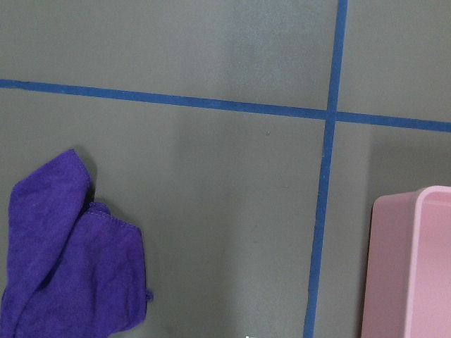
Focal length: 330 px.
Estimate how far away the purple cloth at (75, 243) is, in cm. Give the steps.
Actual span ~ 12.6 cm
Endpoints: (9, 243), (141, 243)
Apparent span = 141 - 9 = 132 px
Distance = focal length * actual span / apparent span = 330 * 12.6 / 132 = 31.5 cm
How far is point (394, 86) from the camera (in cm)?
33.4
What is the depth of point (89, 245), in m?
0.308
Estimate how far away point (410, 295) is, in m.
0.226
